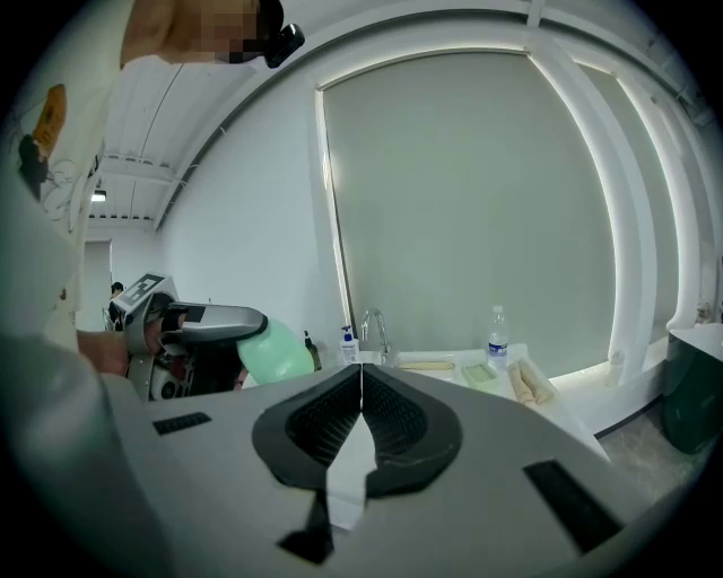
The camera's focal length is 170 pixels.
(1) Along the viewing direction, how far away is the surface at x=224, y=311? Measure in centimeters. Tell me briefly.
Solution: The distance from the camera to the surface at x=224, y=311 is 13.0 cm.
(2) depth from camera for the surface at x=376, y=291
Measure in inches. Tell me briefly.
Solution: Seen from the camera, the surface at x=376, y=291 lies at a depth of 33.1 in.
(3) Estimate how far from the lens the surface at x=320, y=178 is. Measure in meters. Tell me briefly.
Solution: The surface at x=320, y=178 sits 0.783 m from the camera.
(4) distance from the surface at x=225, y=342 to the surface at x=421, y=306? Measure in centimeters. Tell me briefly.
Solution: As the crow flies, the surface at x=225, y=342 to the surface at x=421, y=306 is 76.3 cm.
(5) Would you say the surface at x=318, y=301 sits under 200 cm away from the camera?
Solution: Yes.
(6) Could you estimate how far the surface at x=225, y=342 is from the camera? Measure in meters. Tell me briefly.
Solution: From the lens, the surface at x=225, y=342 is about 0.126 m away.
